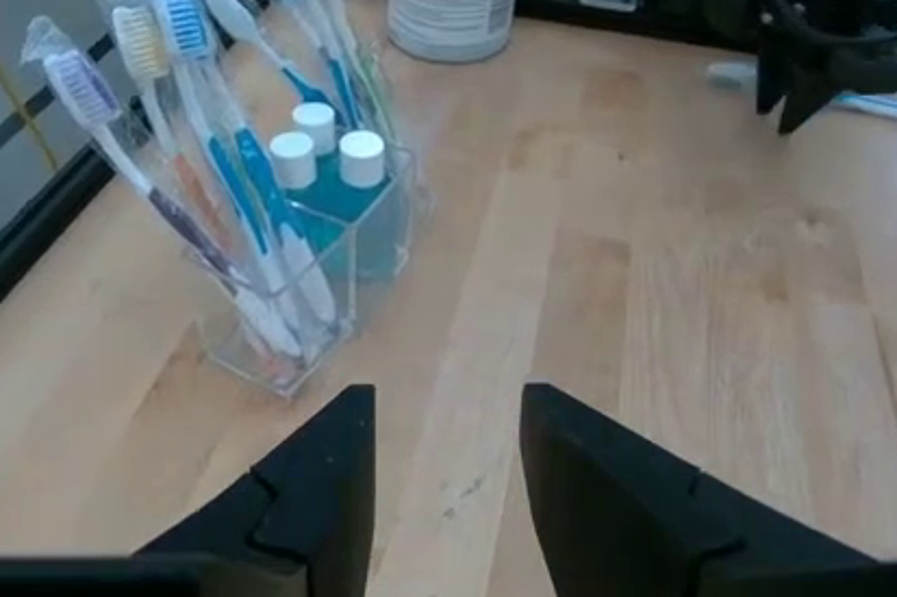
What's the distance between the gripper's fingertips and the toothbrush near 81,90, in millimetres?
around 222 millimetres
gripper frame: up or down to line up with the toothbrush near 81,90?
up
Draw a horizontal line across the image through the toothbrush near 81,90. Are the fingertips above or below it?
below
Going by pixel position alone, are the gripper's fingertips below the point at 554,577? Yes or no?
no
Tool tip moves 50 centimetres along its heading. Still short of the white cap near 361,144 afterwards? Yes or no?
no
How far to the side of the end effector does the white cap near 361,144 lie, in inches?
0.8 inches to the left
